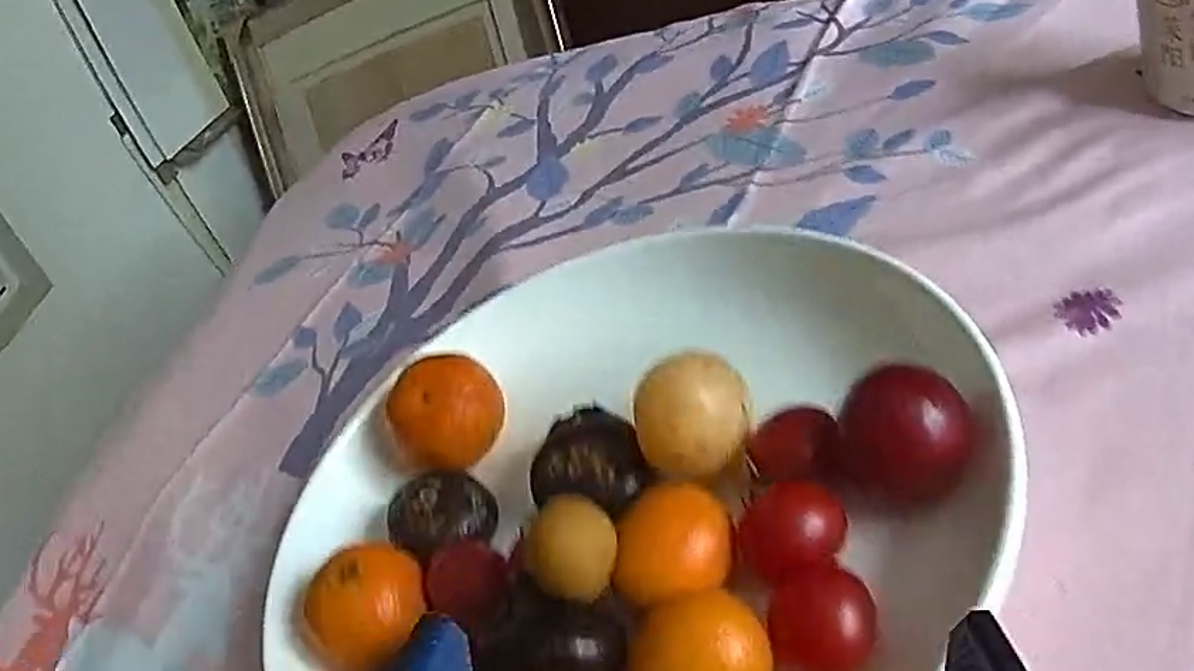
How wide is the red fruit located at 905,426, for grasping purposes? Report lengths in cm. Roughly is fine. 4 cm
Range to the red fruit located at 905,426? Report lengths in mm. 238 mm
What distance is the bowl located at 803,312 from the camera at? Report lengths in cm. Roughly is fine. 32 cm
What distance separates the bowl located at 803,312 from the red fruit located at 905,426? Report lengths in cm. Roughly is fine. 9 cm
